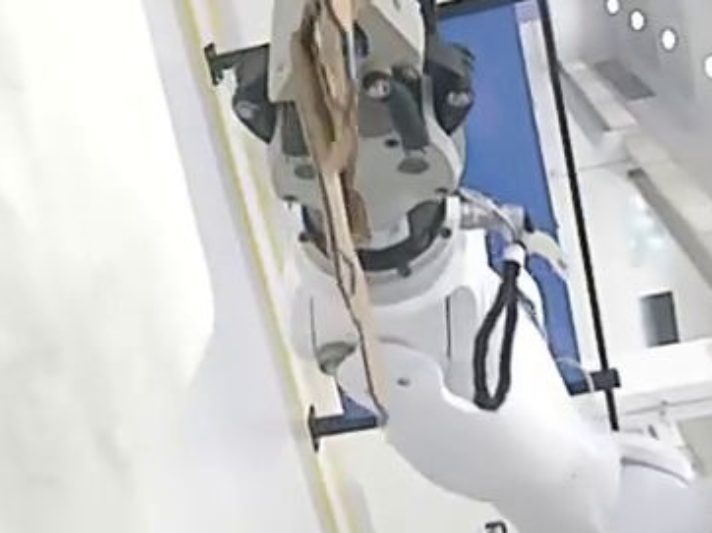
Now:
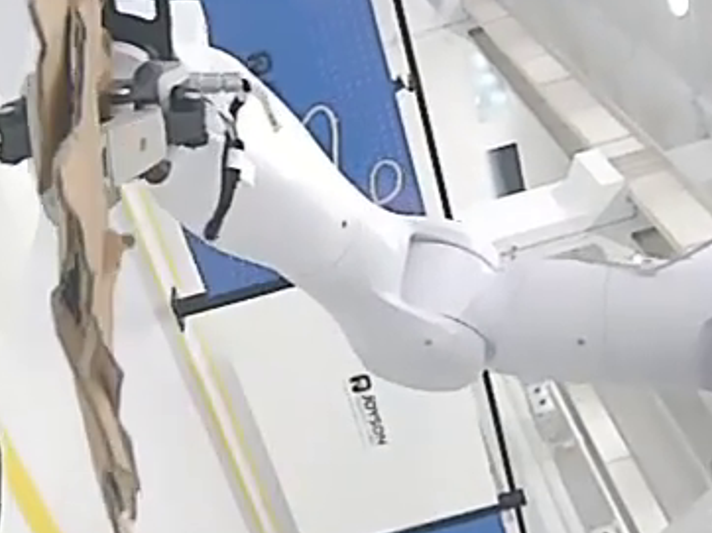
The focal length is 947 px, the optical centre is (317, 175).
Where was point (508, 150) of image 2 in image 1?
[663, 298]
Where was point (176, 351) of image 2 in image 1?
[309, 474]
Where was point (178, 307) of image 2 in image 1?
[314, 427]
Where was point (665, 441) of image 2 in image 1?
out of view
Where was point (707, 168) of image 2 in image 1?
out of view
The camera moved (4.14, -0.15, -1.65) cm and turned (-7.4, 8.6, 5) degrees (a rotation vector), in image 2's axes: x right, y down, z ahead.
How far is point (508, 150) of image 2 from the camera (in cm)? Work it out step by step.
Match in image 1: (663, 298)
Lens distortion: small
Without the rotation = (663, 298) rotated by (7.4, -8.6, -5) degrees = (511, 149)
Disparity in x = 511 - 508 = 3 px, too small to triangulate
Estimated depth ≈ 712.4 cm
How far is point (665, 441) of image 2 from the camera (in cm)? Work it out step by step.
Match in image 1: out of view, so can't triangulate
Estimated depth ≈ 550.4 cm
